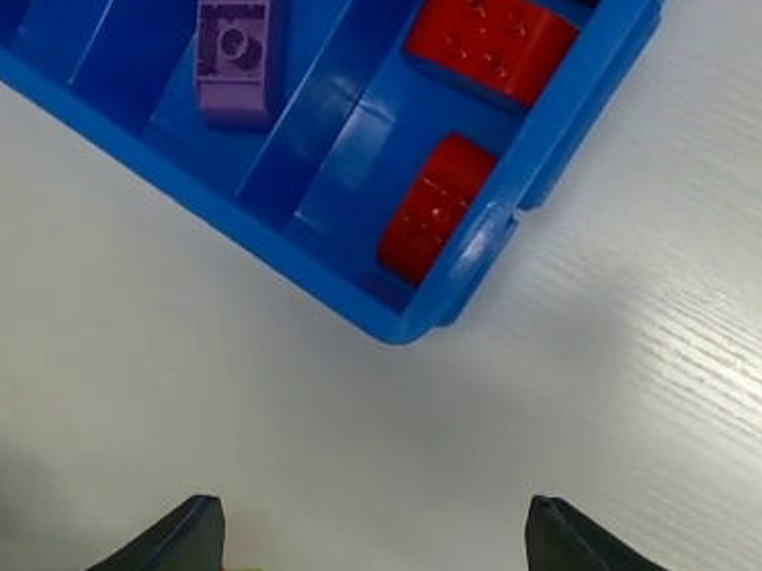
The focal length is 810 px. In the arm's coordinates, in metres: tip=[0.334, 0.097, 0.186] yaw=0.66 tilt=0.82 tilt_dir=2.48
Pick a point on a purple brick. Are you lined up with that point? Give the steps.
Purple brick: at (242, 11)
Spot straight below the gripper: (497, 416)
Error right in the picture ≈ -0.100 m
Error up in the picture ≈ 0.166 m
Picture right, in the arm's axes = (cos(yaw), sin(yaw)) = (cos(0.66), sin(0.66)) = (0.790, 0.613)
Picture up, in the arm's axes = (-sin(yaw), cos(yaw)) = (-0.613, 0.790)
Move = error right × picture right + error up × picture up = -0.100 × (0.790, 0.613) + 0.166 × (-0.613, 0.790) = (-0.181, 0.070) m
Target = tip + move = (0.334, 0.097) + (-0.181, 0.070) = (0.153, 0.167) m
Distance to move = √((-0.181)² + 0.070²) = 0.194 m
Lined up (within 0.02 m)? 0.194 ≥ 0.02, so no
